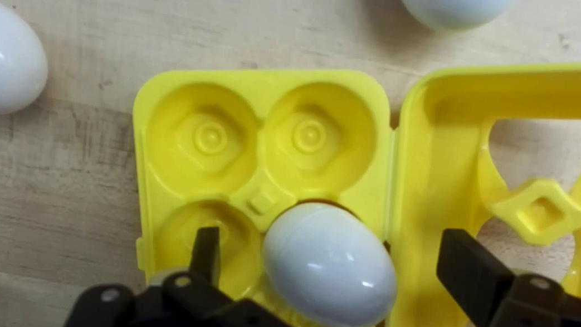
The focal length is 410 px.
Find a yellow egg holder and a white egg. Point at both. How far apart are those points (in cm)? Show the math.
Yellow egg holder: pixel (260, 201), depth ≈ 16.7 cm
White egg: pixel (330, 264), depth ≈ 15.1 cm
Gap across the image ≈ 3.5 cm
Depth gap = 16.7 − 15.1 = 1.6 cm
Distance = √(gap across the image² + depth gap²) = √(3.5² + 1.6²) = 3.8 cm
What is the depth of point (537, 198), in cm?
14.9
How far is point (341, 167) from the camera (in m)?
0.18
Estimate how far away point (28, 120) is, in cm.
19.3
